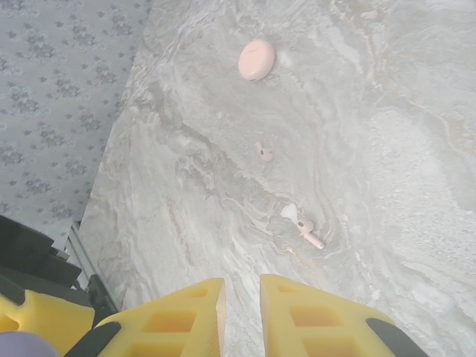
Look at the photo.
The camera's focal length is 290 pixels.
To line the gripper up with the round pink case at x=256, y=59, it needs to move 2.1 cm right.
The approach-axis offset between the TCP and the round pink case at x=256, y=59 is 29.8 cm.
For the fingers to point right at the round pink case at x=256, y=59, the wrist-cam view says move up.
